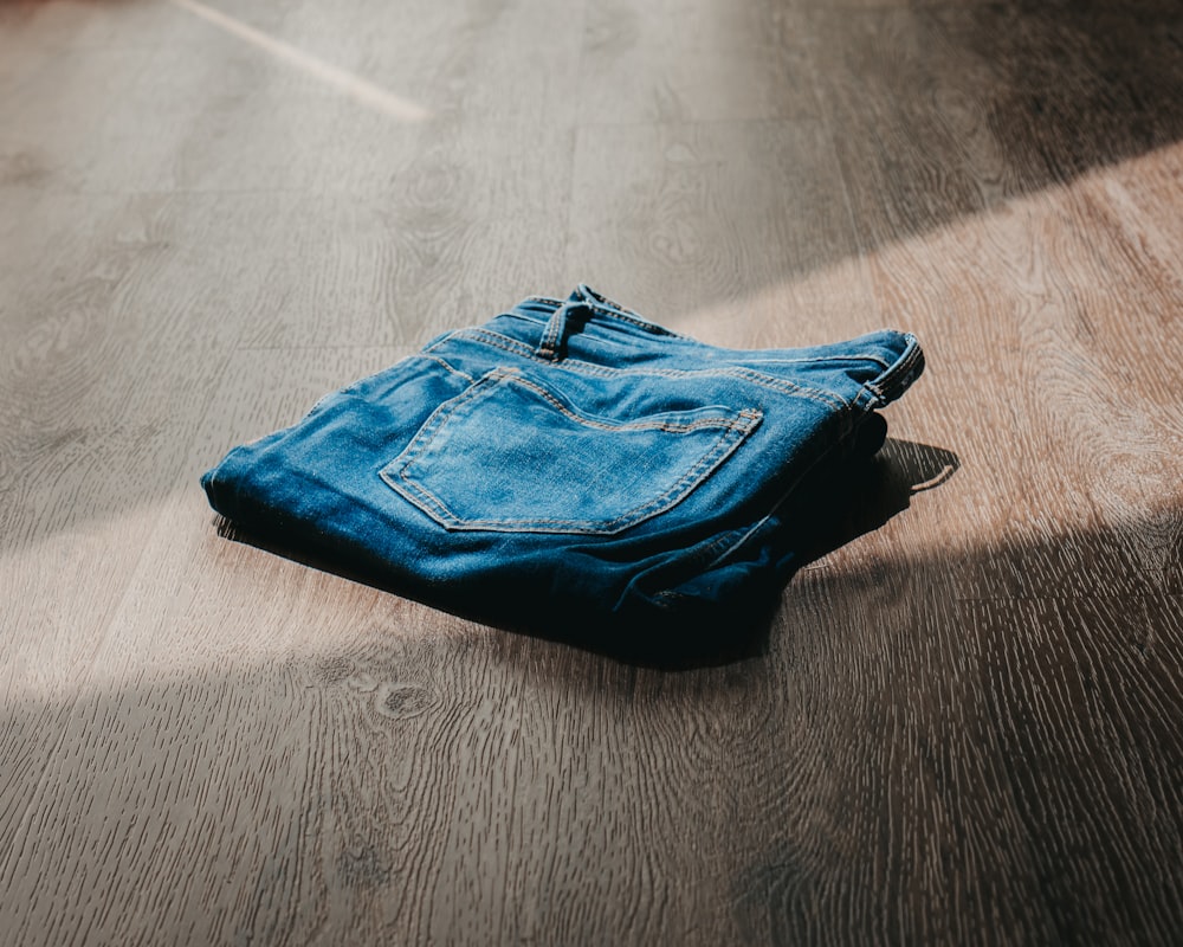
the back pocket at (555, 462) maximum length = 153mm
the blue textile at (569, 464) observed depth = 753mm
